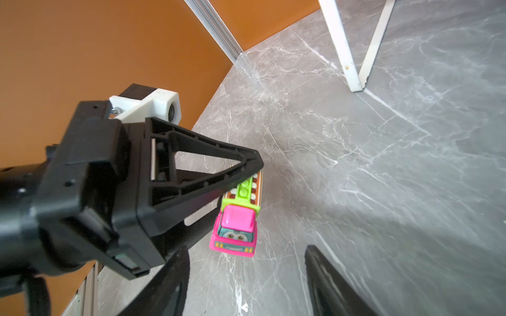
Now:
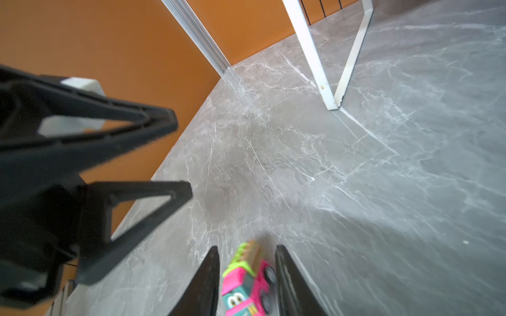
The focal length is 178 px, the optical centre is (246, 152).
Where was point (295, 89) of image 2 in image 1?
[314, 72]
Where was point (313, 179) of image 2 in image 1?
[336, 162]
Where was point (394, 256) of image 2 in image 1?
[426, 236]
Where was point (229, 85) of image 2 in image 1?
[242, 72]
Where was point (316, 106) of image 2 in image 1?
[338, 89]
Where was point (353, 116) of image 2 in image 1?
[379, 97]
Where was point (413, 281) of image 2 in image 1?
[446, 260]
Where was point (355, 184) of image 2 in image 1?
[382, 166]
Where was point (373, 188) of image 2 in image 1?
[402, 170]
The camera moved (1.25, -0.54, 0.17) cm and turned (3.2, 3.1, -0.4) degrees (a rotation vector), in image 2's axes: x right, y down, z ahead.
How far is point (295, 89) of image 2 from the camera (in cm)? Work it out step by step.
Same point in image 1: (314, 72)
Lens distortion: small
Corrected for the turn = (314, 72) rotated by (-3.2, -3.1, 0.4) degrees = (302, 85)
Disparity in x = 302 - 295 = 7 px, too small to triangulate
Estimated depth ~ 29.1 cm
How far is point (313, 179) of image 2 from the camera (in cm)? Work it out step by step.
Same point in image 1: (336, 162)
Lens distortion: small
Corrected for the turn = (336, 162) rotated by (-3.2, -3.1, 0.4) degrees = (325, 172)
Disparity in x = 325 - 313 = 12 px
Pixels from centre = 325 - 246 = 79 px
Depth = (focal length * move right - pixels from centre * move ahead) / disparity = (178 * 1.25 - 79 * 0.17) / 12 = (222.5 - 13.43) / 12 = 209.07 / 12 = 17.4 cm
